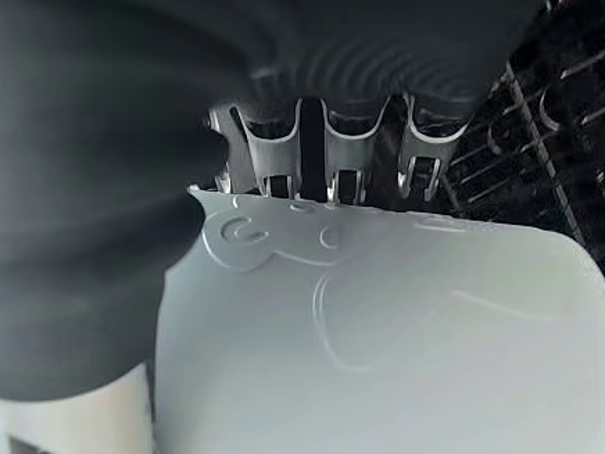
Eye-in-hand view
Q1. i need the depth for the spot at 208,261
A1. 10.9 cm

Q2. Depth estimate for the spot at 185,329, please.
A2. 10.4 cm

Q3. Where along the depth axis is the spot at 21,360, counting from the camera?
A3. 6.2 cm

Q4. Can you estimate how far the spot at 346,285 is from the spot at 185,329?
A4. 4.1 cm

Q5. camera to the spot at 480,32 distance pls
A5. 7.8 cm

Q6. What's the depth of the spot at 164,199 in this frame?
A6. 6.4 cm

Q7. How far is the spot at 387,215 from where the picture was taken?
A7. 11.7 cm

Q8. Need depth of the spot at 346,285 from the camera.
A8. 10.8 cm

